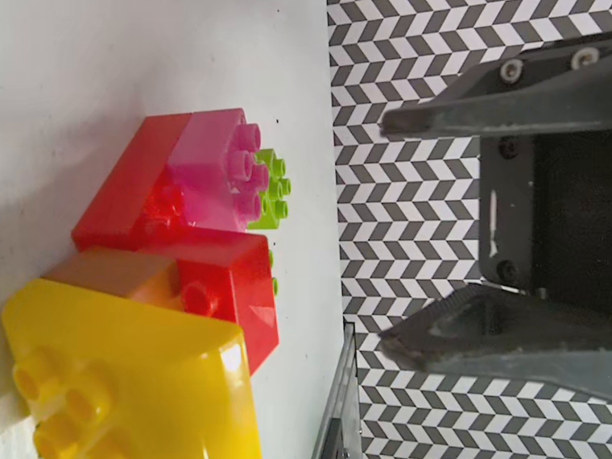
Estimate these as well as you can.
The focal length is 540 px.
depth to the pink brick @ [217, 169]	17 cm
depth to the surface at [81, 202]	16 cm
depth to the orange-brown brick @ [117, 277]	13 cm
depth to the long red brick @ [127, 184]	16 cm
depth to the surface at [513, 290]	20 cm
depth to the rounded yellow brick @ [134, 395]	11 cm
farther from viewpoint the surface at [301, 258] vs the surface at [566, 307]	the surface at [301, 258]
depth at the surface at [253, 0]	37 cm
